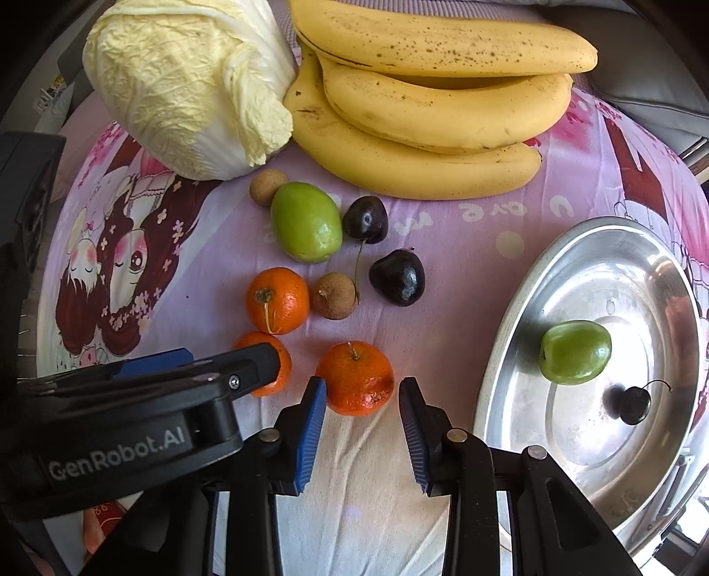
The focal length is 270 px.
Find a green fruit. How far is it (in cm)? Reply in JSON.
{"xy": [306, 224], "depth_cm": 13.9}
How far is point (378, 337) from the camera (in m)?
0.156
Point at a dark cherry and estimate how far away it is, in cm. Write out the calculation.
Position in the image: (397, 277)
Endpoints: (386, 256), (413, 302)
Span in the image = √((413 − 386)² + (302 − 256)²) = 53 px
Physical span ≈ 2.9 cm
Depth = focal length × physical span / span in the image = 270 × 2.9 / 53 = 14.8 cm
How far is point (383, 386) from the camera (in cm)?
12.5
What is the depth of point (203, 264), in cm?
17.7
